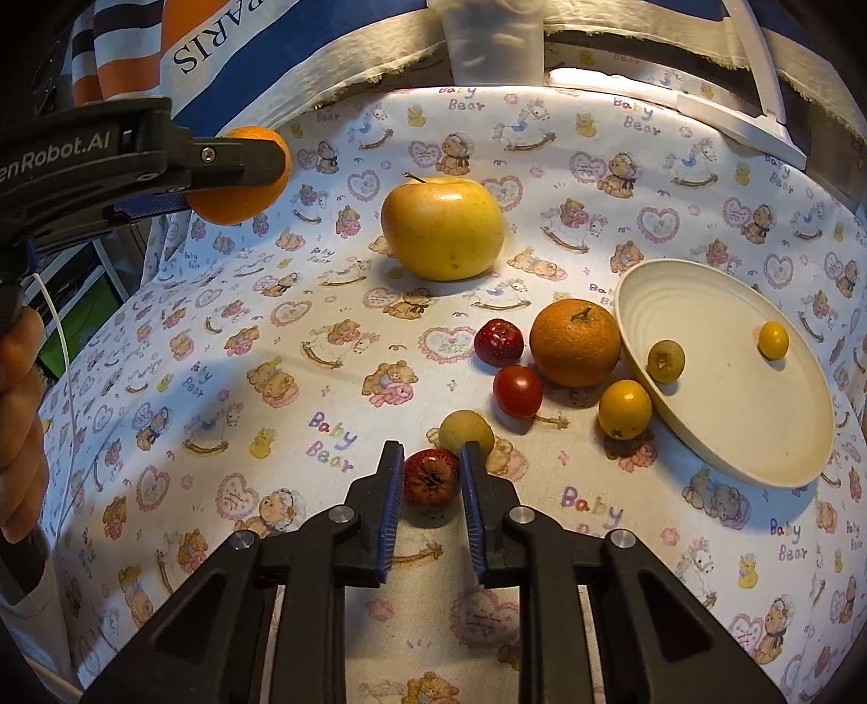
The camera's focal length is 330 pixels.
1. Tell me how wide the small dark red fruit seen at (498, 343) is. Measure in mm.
27mm
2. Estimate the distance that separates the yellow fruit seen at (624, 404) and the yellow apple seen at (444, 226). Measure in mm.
151mm
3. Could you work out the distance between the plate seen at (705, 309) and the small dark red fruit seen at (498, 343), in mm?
183mm
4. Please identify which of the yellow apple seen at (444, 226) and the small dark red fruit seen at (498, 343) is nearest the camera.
the small dark red fruit
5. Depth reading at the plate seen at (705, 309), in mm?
194mm
